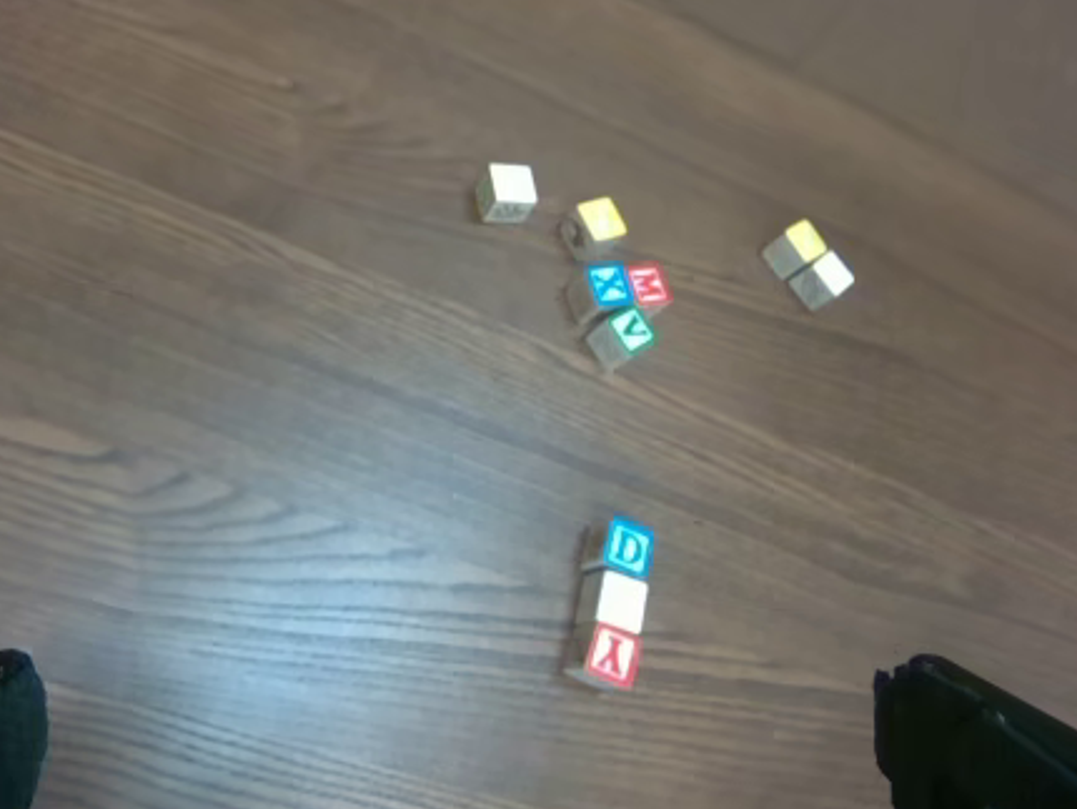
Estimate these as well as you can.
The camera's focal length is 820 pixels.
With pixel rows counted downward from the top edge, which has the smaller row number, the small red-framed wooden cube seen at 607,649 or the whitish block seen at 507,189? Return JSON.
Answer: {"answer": "the whitish block"}
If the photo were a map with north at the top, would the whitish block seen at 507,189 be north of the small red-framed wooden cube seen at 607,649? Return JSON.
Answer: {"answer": "yes"}
